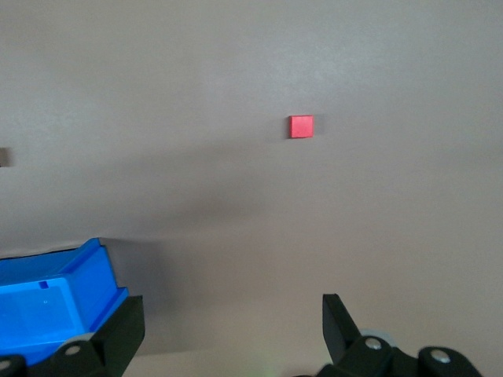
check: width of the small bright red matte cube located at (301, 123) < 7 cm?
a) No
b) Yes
b
